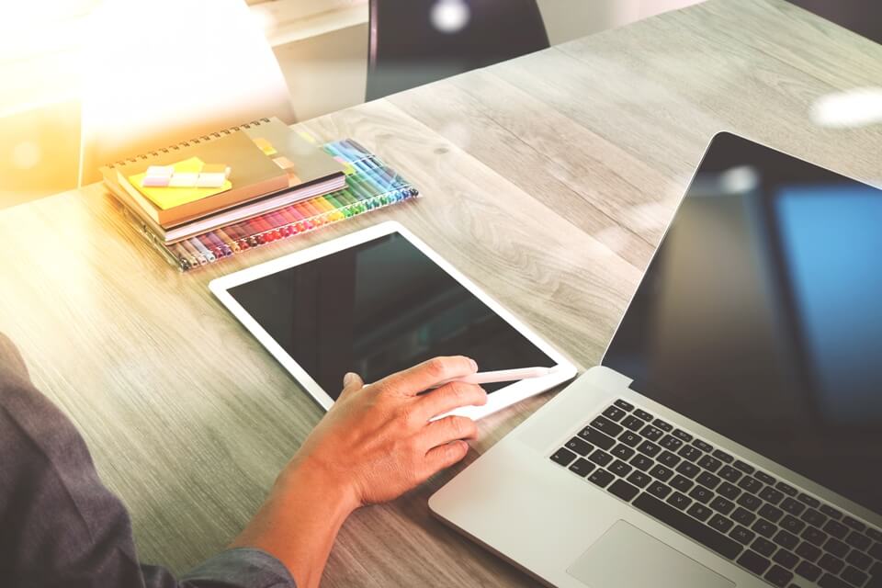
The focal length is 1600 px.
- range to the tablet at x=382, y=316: 59.2 inches
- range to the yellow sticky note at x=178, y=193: 62.3 inches
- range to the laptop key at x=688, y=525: 50.5 inches
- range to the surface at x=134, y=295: 60.2 inches
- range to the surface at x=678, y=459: 52.4 inches
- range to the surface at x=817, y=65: 76.2 inches
